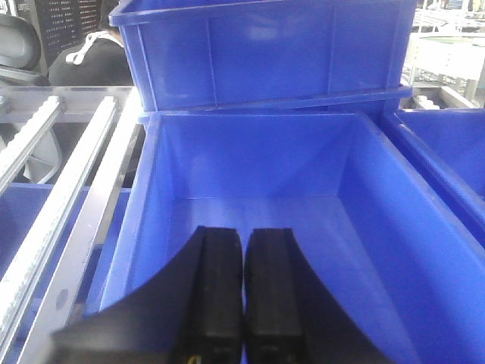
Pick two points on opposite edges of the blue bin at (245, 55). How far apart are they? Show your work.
Real size ≈ 42.9 cm
Edge pixels: (128, 55), (404, 55)
Apparent size = 404 − 128 = 276 px
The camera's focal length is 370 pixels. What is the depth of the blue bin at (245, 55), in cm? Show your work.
Distance from the camera = focal length × real size / apparent size = 370 × 42.9 / 276 = 57.5 cm
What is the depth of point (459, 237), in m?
0.37
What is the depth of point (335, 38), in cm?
57.3
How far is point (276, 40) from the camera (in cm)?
56.7
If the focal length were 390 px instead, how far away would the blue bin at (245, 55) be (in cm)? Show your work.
Distance from the camera = focal length × real size / apparent size = 390 × 42.9 / 276 = 60.6 cm
